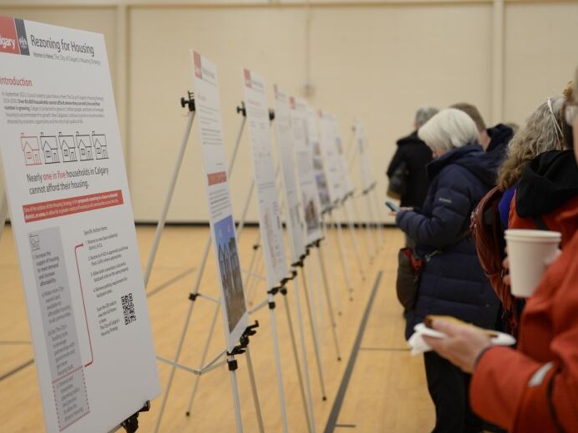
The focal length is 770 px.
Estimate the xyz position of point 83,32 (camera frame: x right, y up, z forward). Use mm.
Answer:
(-563, 504, 2103)

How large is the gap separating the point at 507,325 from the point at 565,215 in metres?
1.05

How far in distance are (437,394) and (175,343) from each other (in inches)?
97.3

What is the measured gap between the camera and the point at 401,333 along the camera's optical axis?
560cm

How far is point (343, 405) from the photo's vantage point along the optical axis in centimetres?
409

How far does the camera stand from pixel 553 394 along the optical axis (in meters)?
1.11

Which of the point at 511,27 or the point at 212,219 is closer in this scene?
the point at 212,219

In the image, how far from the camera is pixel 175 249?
32.1 feet

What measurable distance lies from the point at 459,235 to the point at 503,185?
997mm

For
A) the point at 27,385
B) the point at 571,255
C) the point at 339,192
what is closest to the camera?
the point at 571,255

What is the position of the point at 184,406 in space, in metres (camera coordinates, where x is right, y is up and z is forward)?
(-0.55, -1.00, 4.02)

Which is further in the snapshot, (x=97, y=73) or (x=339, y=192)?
(x=339, y=192)

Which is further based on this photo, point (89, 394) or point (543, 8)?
point (543, 8)

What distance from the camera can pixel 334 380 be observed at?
14.9 ft

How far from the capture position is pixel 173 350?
5044 millimetres

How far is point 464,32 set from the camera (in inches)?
440

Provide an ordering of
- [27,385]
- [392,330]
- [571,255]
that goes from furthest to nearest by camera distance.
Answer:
[392,330] → [27,385] → [571,255]

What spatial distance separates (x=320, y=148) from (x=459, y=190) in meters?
3.57

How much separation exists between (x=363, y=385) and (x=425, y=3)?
8.07 meters

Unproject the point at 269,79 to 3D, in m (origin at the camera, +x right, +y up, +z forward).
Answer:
(-0.29, 2.09, 11.71)

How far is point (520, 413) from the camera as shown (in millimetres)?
1153

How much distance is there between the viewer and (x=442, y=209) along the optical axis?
10.1 ft

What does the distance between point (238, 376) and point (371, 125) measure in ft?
24.9
